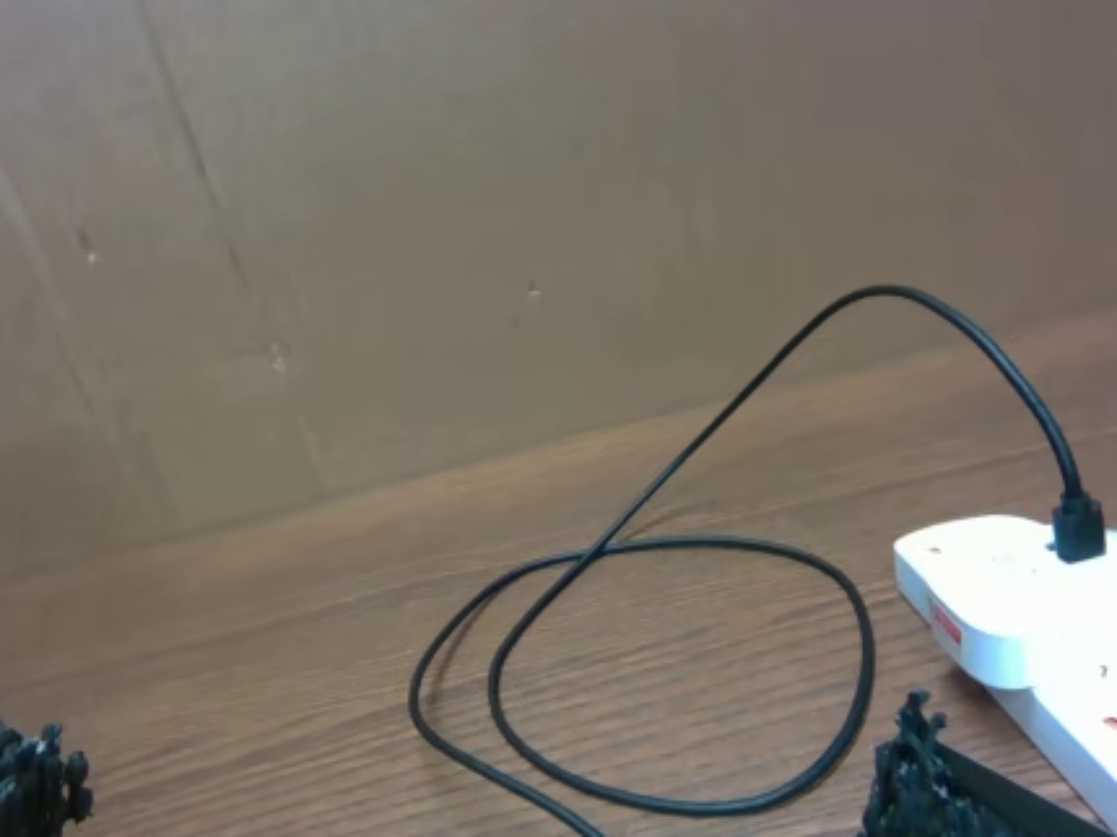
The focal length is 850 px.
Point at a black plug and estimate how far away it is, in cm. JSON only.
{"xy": [1081, 528], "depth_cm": 31.3}
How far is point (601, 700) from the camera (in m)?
0.371
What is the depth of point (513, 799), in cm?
33.5
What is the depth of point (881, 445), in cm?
49.5
